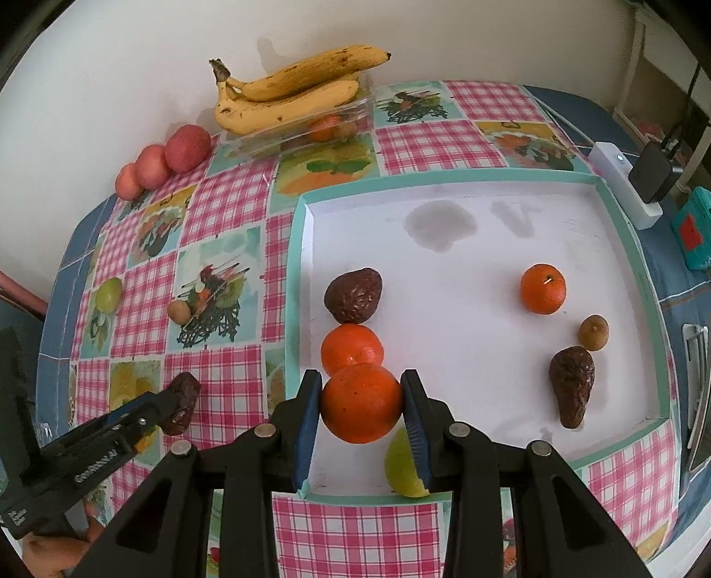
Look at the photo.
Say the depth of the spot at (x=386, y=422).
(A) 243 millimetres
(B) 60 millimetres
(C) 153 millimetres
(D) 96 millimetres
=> (D)
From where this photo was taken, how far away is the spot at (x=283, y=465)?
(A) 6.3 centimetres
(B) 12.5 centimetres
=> (A)
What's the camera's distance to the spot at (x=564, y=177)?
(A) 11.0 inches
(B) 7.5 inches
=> (B)
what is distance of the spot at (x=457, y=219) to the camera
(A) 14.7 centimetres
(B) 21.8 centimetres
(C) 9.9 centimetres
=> (B)
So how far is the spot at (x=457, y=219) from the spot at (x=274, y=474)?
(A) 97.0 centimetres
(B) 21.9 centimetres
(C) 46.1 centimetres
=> (B)
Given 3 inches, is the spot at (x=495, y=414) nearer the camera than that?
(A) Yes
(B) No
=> (B)
